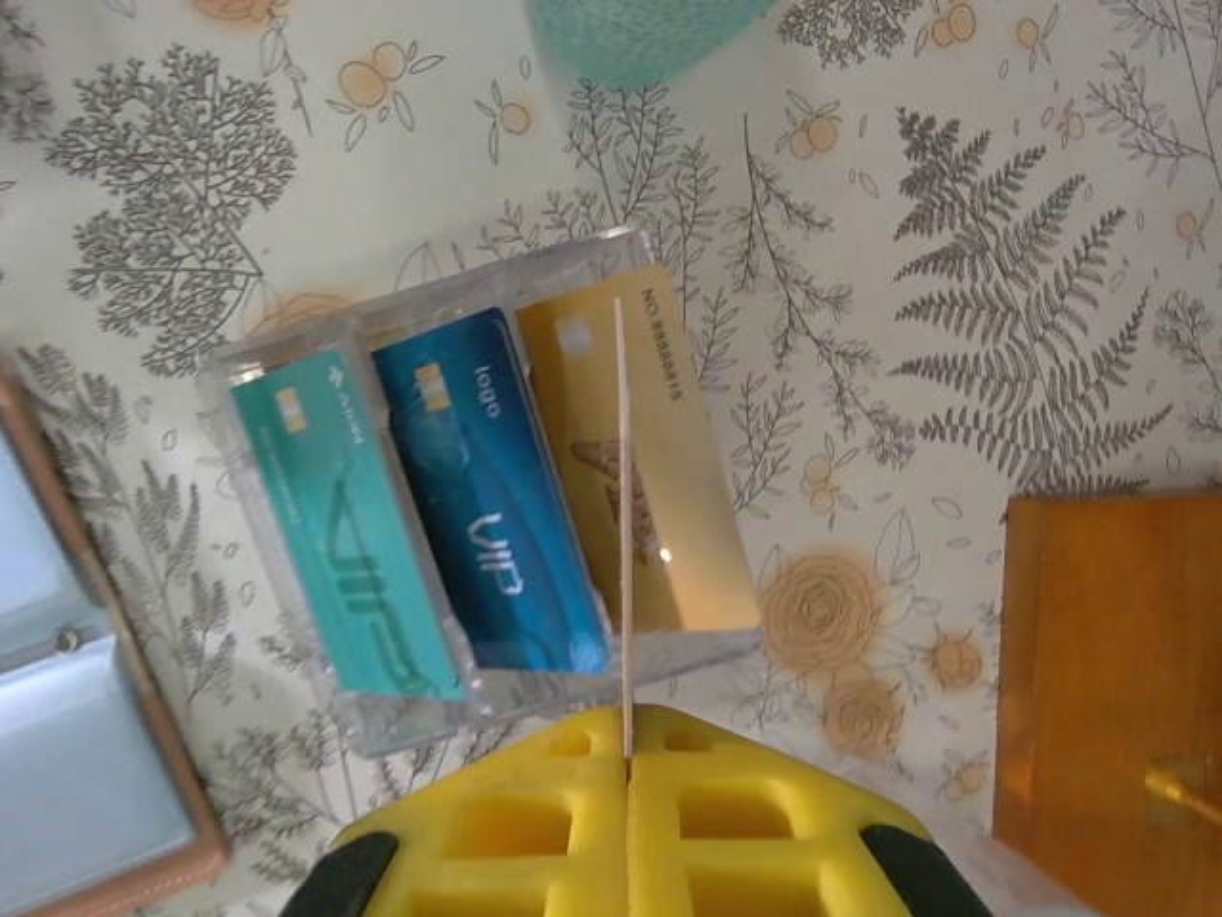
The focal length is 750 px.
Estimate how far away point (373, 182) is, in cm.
20.8
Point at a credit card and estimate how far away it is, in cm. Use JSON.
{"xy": [464, 421], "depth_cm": 17.6}
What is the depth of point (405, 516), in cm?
17.4
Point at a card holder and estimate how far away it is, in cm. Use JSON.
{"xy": [107, 820], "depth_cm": 20.4}
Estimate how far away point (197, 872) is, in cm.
21.5
